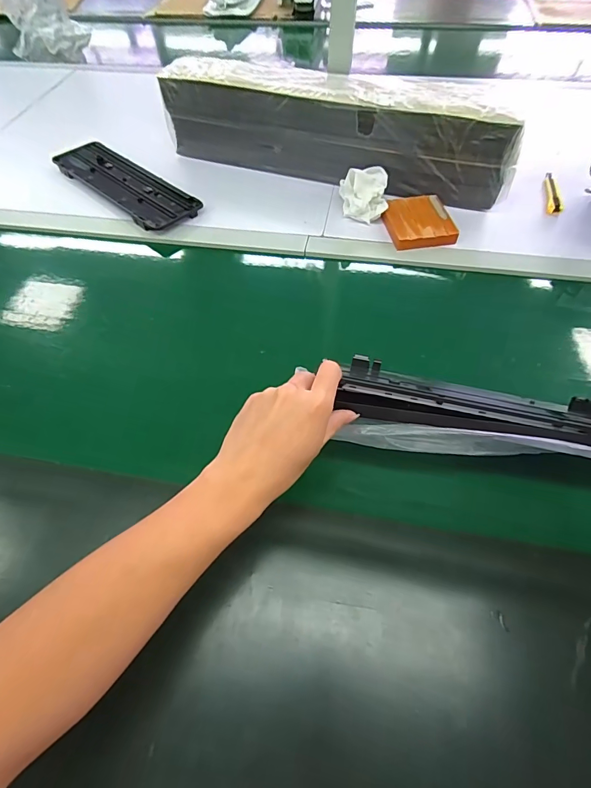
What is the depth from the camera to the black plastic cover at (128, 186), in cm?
74.9
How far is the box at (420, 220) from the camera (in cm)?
65.4
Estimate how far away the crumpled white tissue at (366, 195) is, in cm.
66.2
